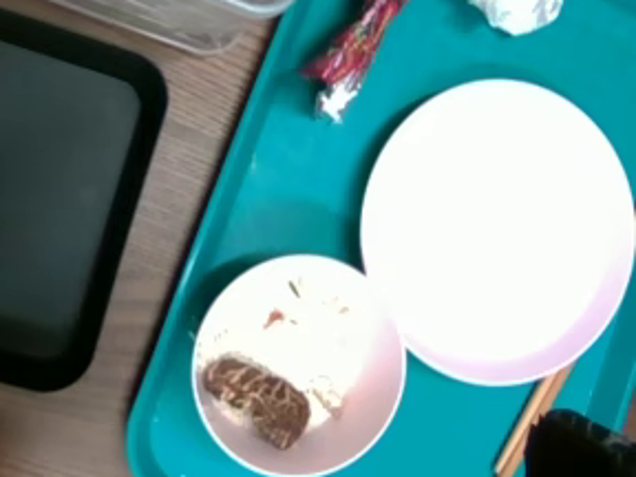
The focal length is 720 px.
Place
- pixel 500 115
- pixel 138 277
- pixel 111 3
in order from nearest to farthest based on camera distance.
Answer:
pixel 111 3 < pixel 138 277 < pixel 500 115

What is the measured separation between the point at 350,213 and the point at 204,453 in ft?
0.55

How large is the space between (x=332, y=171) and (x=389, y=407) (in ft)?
0.46

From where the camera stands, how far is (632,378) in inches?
20.18

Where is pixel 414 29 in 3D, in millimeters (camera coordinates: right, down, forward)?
(59, -132, 460)

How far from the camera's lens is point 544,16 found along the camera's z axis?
46.2 cm

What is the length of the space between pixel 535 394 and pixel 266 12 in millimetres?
313

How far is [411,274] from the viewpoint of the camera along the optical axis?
46.4 cm

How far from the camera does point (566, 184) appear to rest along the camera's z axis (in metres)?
0.49

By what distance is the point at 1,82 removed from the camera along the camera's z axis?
37.3cm

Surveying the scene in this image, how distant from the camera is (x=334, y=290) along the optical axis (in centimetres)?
41.9

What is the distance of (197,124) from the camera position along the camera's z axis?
1.363 feet

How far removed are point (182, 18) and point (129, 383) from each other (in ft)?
0.68

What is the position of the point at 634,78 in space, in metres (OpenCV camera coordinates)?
(0.209, -0.109, 0.519)

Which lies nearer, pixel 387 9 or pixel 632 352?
pixel 387 9

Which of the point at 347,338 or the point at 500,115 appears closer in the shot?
the point at 347,338

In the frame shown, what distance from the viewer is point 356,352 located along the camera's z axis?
0.43 meters

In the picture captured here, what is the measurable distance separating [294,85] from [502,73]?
0.460ft

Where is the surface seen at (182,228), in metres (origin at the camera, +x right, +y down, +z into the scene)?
(-0.080, -0.006, 0.416)

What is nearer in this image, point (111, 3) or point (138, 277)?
point (111, 3)

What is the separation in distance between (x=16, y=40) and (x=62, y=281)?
138mm

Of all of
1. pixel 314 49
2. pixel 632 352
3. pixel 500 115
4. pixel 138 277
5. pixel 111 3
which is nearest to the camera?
pixel 111 3

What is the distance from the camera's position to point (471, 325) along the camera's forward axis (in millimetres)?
479
